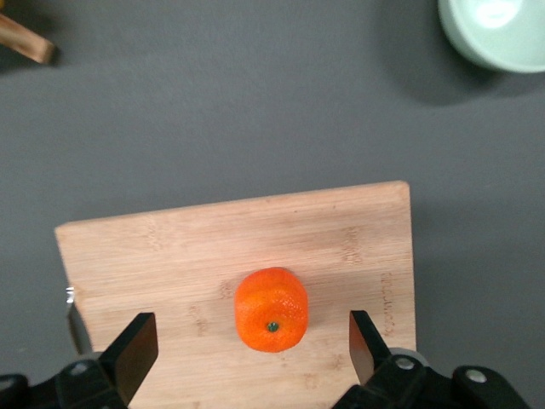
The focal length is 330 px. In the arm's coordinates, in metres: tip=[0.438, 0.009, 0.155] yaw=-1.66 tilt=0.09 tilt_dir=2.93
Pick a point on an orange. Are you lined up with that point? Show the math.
Orange: pixel (271, 300)
Spot straight below the gripper: (265, 247)
Gap right in the image ≈ 0.006 m
Gap up in the image ≈ -0.030 m
Image right, in the arm's axes = (cos(yaw), sin(yaw)) = (cos(-1.66), sin(-1.66)) = (-0.089, -0.996)
Image up, in the arm's axes = (-sin(yaw), cos(yaw)) = (0.996, -0.089)
Move = gap right × image right + gap up × image up = 0.006 × (-0.089, -0.996) + (-0.030) × (0.996, -0.089) = (-0.030, -0.003) m
Goal = tip + move = (0.438, 0.009) + (-0.030, -0.003) = (0.408, 0.006) m
Distance to move = √((-0.030)² + (-0.003)²) = 0.030 m
Lined up (within 0.02 m)? 0.030 ≥ 0.02, so no
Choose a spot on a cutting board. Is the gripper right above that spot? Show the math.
Cutting board: pixel (174, 263)
Spot straight below the gripper: (265, 247)
Gap right in the image ≈ -0.086 m
Gap up in the image ≈ -0.016 m
Image right, in the arm's axes = (cos(yaw), sin(yaw)) = (cos(-1.66), sin(-1.66)) = (-0.089, -0.996)
Image up, in the arm's axes = (-sin(yaw), cos(yaw)) = (0.996, -0.089)
Move = gap right × image right + gap up × image up = -0.086 × (-0.089, -0.996) + (-0.016) × (0.996, -0.089) = (-0.008, 0.087) m
Goal = tip + move = (0.438, 0.009) + (-0.008, 0.087) = (0.430, 0.096) m
Distance to move = √((-0.008)² + 0.087²) = 0.087 m
Lined up (within 0.02 m)? 0.087 ≥ 0.02, so no
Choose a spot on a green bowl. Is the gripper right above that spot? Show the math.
Green bowl: pixel (498, 34)
Spot straight below the gripper: (265, 247)
Gap right in the image ≈ 0.198 m
Gap up in the image ≈ 0.181 m
Image right, in the arm's axes = (cos(yaw), sin(yaw)) = (cos(-1.66), sin(-1.66)) = (-0.089, -0.996)
Image up, in the arm's axes = (-sin(yaw), cos(yaw)) = (0.996, -0.089)
Move = gap right × image right + gap up × image up = 0.198 × (-0.089, -0.996) + 0.181 × (0.996, -0.089) = (0.163, -0.213) m
Goal = tip + move = (0.438, 0.009) + (0.163, -0.213) = (0.601, -0.204) m
Distance to move = √(0.163² + (-0.213)²) = 0.268 m
Lined up (within 0.02 m)? 0.268 ≥ 0.02, so no
